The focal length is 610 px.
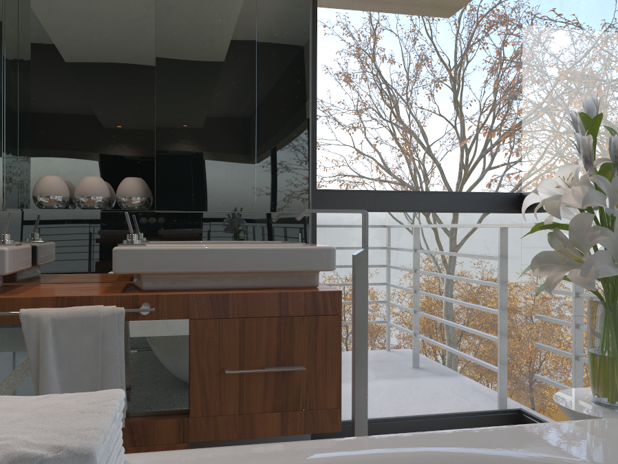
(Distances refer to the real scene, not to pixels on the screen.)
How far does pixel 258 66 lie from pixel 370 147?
281 centimetres

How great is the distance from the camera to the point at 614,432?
1244mm

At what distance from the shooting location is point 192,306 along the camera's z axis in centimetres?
196

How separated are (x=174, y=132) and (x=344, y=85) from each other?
2970 millimetres

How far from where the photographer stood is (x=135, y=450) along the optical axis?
1.92 meters

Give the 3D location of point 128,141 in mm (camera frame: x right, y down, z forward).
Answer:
(-762, -382, 2569)

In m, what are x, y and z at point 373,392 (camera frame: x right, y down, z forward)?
(0.77, 1.93, 7.32)

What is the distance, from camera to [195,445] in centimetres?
244

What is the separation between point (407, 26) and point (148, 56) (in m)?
3.15

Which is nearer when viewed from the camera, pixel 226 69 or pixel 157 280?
pixel 157 280

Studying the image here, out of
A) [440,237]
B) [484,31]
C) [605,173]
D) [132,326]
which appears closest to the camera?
[605,173]

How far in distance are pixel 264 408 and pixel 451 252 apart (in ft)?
20.3

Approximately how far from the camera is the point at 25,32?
2.48m

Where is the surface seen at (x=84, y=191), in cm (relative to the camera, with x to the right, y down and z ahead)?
(-87, -16, 235)

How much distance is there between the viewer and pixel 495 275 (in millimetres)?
5222

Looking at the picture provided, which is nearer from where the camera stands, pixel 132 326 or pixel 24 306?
pixel 24 306

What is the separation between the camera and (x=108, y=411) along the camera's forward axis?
3.09ft

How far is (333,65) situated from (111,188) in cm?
300

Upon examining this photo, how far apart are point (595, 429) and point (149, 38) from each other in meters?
2.21

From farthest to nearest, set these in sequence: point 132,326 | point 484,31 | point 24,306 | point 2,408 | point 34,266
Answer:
point 484,31 > point 34,266 > point 132,326 > point 24,306 > point 2,408

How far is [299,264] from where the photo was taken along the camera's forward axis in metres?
2.10

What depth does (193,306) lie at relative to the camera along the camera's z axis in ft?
6.44
